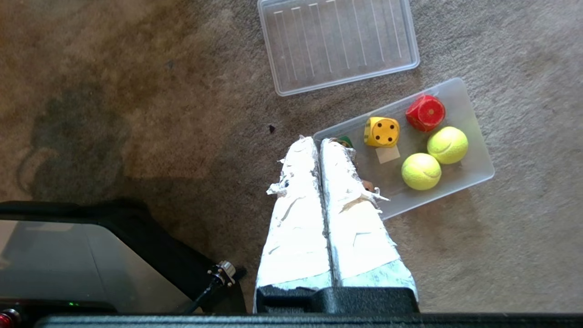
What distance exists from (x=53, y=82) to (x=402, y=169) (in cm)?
69.4

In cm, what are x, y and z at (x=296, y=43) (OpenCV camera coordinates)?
(0.8, -23.4, 56.2)

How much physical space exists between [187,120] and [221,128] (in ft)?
0.227

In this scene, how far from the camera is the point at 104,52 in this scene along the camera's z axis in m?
0.569

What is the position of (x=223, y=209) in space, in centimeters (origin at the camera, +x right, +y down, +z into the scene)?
(-13.8, 8.5, 58.7)

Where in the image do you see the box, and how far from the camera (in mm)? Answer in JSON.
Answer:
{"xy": [409, 195], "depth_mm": 561}

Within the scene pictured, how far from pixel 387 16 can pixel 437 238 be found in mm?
437

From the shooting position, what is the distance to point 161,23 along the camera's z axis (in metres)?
0.564

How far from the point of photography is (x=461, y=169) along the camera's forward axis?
1.764 ft

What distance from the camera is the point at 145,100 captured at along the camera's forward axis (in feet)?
1.883

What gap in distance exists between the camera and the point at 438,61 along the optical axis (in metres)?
0.543

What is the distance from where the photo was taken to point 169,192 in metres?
0.586

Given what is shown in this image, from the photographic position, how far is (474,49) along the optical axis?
1.742 ft

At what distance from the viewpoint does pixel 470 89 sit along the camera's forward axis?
1.784 feet

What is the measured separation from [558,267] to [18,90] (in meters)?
1.088

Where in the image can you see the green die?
[345, 140]
